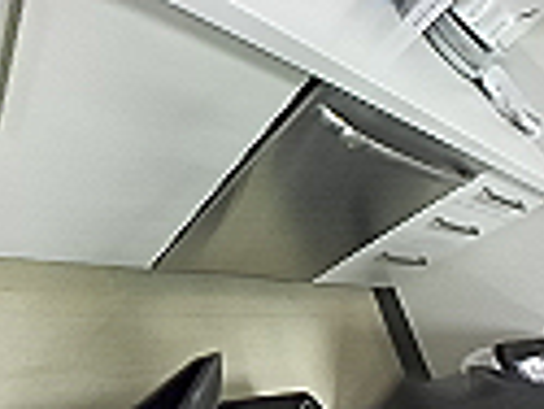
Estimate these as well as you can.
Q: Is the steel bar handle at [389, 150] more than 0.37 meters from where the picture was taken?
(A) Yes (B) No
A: A
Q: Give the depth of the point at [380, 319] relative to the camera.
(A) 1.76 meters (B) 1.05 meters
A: A
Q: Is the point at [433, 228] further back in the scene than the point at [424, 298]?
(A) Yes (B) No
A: B
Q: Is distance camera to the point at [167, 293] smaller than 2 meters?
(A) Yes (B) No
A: A
